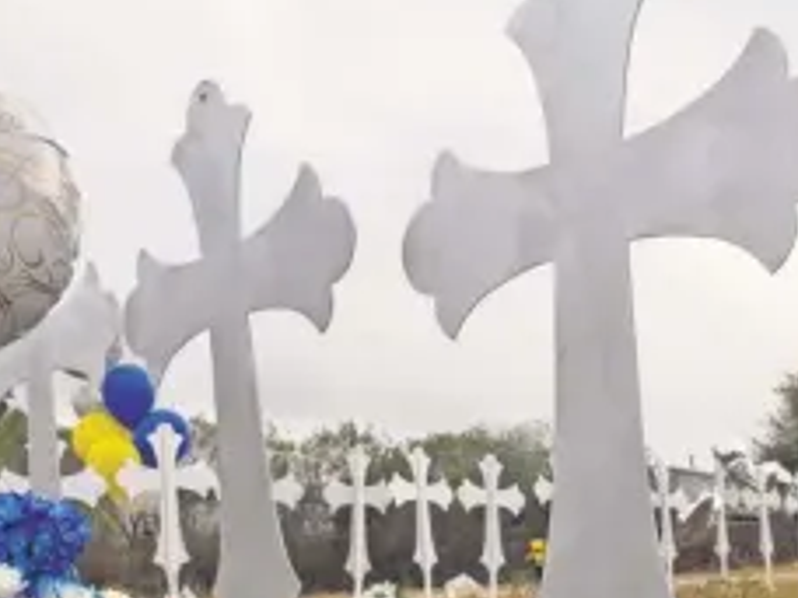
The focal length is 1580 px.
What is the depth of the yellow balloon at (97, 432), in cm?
373.4
